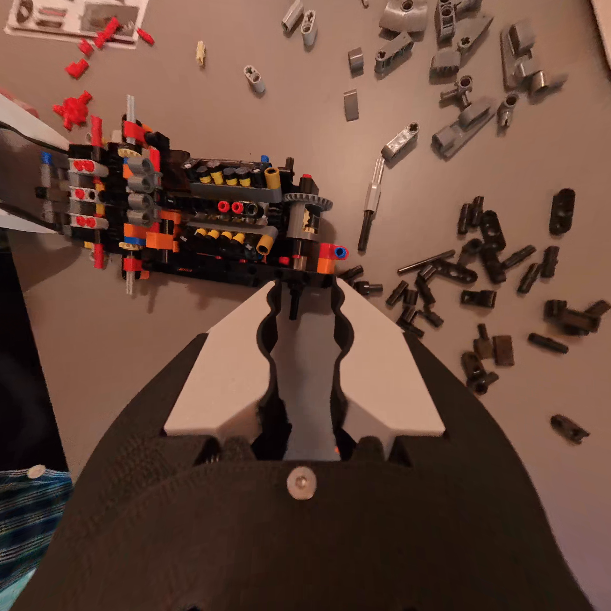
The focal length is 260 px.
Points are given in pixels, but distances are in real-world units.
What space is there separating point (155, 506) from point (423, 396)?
0.065 m

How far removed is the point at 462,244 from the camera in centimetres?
14.7

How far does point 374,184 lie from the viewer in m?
0.152

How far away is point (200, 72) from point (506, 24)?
0.196 meters

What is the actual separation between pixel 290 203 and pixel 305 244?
0.025 m

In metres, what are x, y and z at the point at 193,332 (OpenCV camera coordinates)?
(-0.080, 0.019, 0.183)

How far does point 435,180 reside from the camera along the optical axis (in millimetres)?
151

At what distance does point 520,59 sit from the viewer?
0.141m

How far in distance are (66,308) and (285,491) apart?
25.1 cm

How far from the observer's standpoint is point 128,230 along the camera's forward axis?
0.150 meters

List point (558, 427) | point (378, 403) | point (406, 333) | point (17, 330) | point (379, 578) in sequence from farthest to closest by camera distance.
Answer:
point (17, 330) → point (558, 427) → point (406, 333) → point (378, 403) → point (379, 578)

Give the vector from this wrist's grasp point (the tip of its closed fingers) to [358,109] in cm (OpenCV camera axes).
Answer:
(3.3, -10.9, 1.0)

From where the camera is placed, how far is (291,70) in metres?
0.173

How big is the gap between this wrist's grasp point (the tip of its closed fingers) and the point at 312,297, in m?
0.016

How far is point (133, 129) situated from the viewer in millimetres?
150

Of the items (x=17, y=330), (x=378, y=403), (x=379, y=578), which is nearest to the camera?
(x=379, y=578)

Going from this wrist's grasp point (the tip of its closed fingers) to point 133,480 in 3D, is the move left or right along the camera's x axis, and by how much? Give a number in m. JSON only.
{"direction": "left", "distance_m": 0.036}

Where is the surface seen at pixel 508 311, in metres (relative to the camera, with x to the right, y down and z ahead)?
(0.111, 0.003, 0.141)

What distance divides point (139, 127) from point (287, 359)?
168 millimetres

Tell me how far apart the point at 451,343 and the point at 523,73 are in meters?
0.150

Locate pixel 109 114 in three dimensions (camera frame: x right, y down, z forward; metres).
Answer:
(-0.157, -0.153, 0.205)

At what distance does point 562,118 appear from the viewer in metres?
0.138

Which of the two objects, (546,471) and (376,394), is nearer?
(376,394)

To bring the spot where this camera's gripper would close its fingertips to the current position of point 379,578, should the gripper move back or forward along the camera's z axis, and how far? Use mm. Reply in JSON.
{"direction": "back", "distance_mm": 114}

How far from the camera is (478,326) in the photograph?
142mm

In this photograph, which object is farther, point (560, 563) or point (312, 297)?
point (312, 297)

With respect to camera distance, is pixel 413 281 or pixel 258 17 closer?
pixel 413 281
